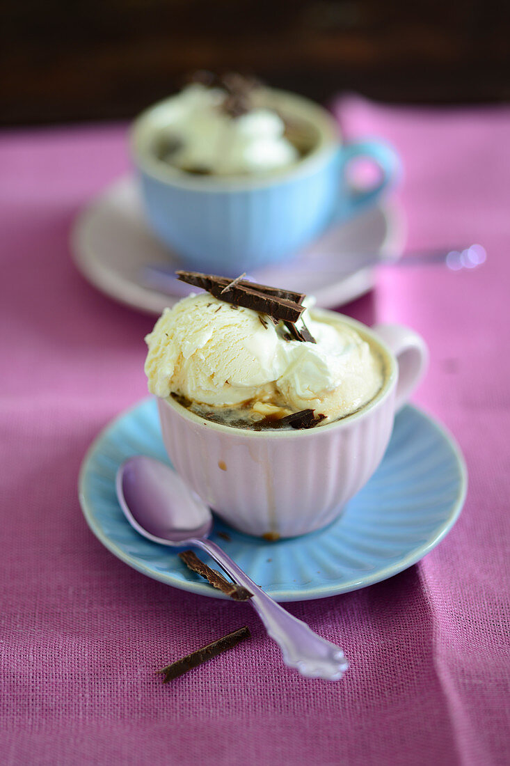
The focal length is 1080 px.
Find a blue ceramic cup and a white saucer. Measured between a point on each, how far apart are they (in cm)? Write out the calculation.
Blue ceramic cup: pixel (255, 201), depth ≈ 52.1 cm
White saucer: pixel (136, 250), depth ≈ 58.0 cm
Gap across the image ≈ 6.6 cm
Depth gap = 58.0 − 52.1 = 5.9 cm
Total distance = √(gap across the image² + depth gap²) = √(6.6² + 5.9²) = 8.9 cm
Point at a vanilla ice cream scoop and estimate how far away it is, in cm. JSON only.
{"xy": [259, 360], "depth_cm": 35.7}
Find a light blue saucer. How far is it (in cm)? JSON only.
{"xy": [305, 558], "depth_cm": 37.5}
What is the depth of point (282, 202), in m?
0.527
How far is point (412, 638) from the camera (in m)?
0.351
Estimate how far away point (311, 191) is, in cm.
53.7
